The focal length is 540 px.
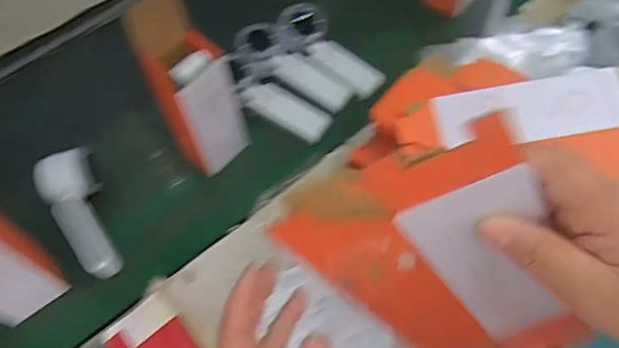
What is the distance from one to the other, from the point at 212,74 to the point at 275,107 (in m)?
0.145

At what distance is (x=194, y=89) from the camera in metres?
0.566

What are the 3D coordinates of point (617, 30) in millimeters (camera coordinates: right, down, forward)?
(389, -181, 674)

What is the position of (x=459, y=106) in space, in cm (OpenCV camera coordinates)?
(14.1, -6.4, 50.6)

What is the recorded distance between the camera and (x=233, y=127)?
64.1cm

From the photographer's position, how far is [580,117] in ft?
1.640

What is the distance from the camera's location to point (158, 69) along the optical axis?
0.560 metres

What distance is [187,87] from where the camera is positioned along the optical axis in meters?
0.562

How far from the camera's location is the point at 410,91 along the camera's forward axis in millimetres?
543

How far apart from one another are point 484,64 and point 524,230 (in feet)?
1.119

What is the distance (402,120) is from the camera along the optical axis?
0.512 meters

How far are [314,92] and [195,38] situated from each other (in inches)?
8.05

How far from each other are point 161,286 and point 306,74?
336mm

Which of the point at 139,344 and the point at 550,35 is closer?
the point at 139,344

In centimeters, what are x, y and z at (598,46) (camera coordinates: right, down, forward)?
(37.7, -16.7, 69.8)

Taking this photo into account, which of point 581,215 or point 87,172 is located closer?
point 581,215

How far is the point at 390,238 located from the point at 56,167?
0.521m

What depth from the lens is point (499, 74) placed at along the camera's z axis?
0.539 m

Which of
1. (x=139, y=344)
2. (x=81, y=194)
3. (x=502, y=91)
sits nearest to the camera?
(x=502, y=91)

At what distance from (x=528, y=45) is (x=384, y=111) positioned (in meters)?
0.252

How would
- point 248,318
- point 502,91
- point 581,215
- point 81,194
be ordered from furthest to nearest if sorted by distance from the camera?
point 81,194 > point 502,91 > point 248,318 > point 581,215

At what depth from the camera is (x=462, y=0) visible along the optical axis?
75.8 cm

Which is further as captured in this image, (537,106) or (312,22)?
(312,22)
